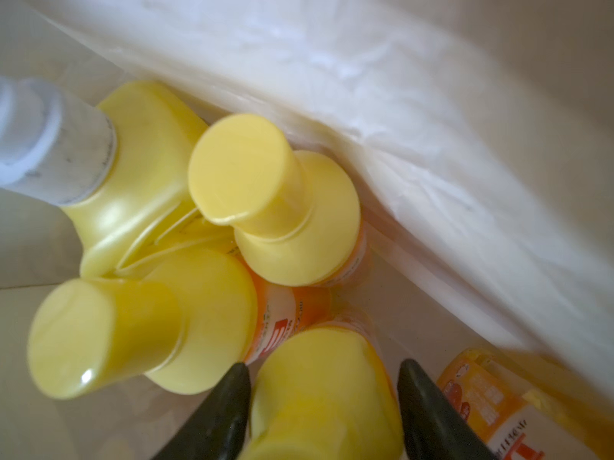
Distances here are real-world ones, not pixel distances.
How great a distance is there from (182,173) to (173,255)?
0.105ft

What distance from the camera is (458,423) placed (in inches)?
2.47

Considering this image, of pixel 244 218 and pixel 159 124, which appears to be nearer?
pixel 244 218

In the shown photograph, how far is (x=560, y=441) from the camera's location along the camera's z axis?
0.330 ft

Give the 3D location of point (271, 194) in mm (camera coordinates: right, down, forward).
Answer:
(-8, -8, 63)

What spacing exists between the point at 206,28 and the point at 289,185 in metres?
0.034

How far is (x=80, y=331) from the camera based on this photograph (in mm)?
70

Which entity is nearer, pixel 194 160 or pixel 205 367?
pixel 194 160

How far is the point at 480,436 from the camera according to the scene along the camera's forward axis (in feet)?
0.465

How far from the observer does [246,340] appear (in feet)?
0.343

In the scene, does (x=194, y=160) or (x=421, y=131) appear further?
(x=194, y=160)

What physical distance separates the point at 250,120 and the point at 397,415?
9.3 centimetres

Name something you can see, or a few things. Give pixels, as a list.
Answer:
- yellow cap [323,398]

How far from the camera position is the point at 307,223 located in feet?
0.288

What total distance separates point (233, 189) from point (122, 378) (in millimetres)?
59

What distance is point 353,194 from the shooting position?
0.332 feet

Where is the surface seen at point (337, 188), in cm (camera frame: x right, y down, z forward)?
(1.2, -1.5, 9.8)

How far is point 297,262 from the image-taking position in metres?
0.094
